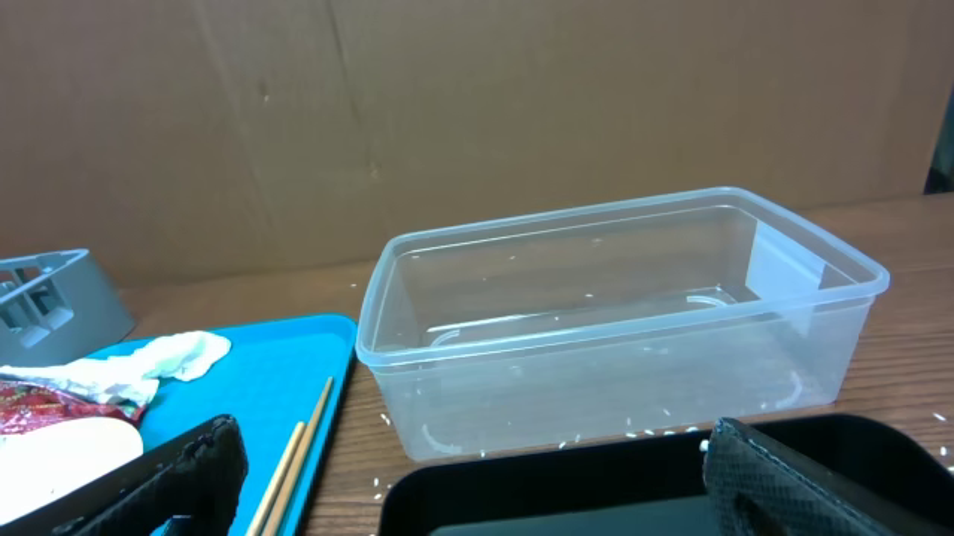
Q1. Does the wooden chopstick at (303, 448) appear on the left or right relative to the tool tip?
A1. Left.

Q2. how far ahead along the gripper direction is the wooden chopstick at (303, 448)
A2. 18.6 centimeters.

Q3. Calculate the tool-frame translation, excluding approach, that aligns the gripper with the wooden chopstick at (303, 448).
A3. 12.2 centimeters left, then 19.1 centimeters down.

